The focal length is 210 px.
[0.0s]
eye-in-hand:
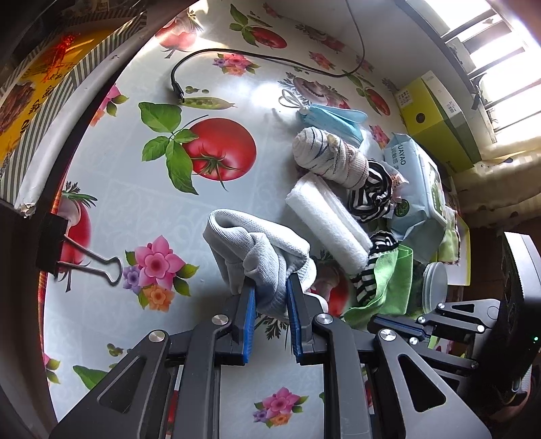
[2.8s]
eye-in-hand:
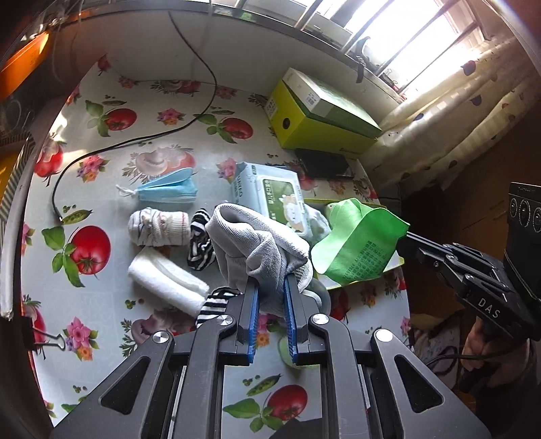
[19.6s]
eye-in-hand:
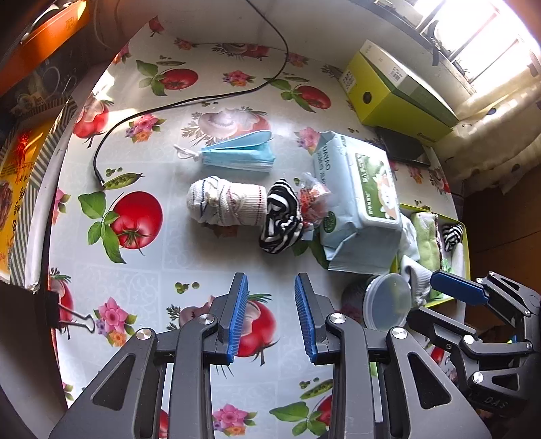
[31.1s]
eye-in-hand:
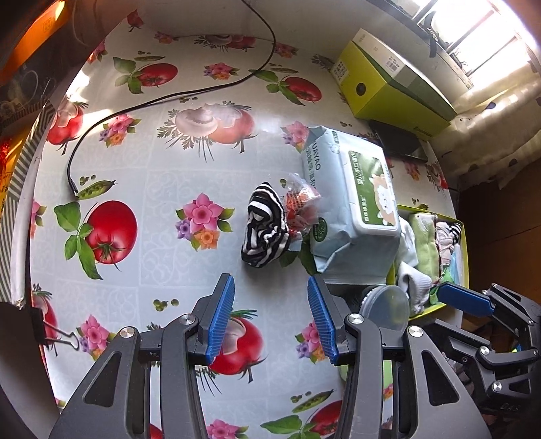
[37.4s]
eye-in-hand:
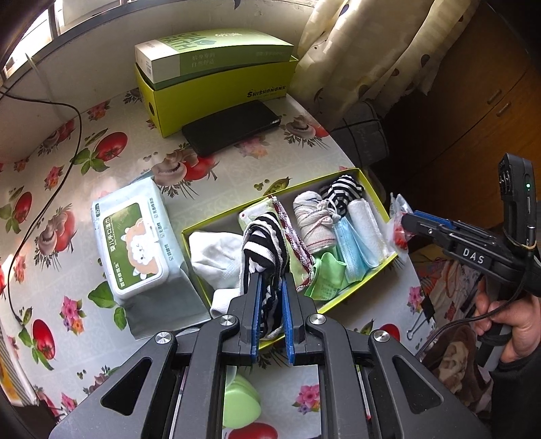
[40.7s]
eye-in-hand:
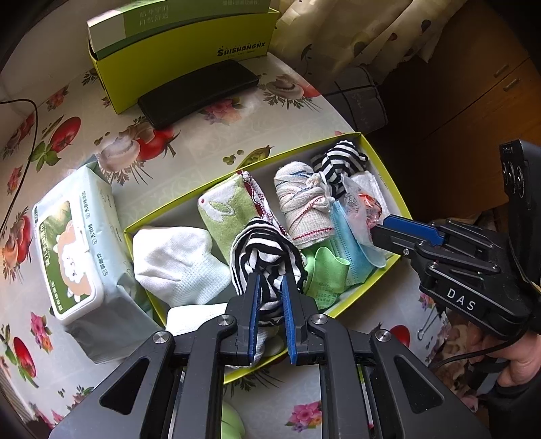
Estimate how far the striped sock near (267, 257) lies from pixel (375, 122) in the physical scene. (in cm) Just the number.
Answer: 65.9
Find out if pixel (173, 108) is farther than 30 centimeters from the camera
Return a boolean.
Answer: False
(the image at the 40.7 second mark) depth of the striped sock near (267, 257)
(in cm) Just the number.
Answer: 13.5
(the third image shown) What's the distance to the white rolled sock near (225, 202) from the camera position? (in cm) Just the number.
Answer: 18.9
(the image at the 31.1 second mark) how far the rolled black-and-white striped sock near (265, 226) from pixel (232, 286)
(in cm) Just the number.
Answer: 7.6
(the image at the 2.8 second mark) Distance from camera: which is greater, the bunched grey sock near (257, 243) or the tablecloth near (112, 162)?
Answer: tablecloth
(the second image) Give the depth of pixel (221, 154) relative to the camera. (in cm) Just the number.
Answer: 35.1
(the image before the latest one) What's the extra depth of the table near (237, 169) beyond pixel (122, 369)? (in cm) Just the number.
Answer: 25.2
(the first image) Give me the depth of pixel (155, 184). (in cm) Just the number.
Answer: 14.9
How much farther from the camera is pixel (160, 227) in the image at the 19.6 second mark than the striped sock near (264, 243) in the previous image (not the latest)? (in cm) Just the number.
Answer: 7.9
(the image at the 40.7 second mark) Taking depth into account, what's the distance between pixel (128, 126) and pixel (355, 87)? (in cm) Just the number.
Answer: 61.9
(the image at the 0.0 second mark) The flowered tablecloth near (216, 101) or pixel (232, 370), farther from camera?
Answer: flowered tablecloth near (216, 101)
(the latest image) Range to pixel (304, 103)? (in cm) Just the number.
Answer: 26.5
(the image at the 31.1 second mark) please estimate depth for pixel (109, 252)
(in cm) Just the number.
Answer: 16.6
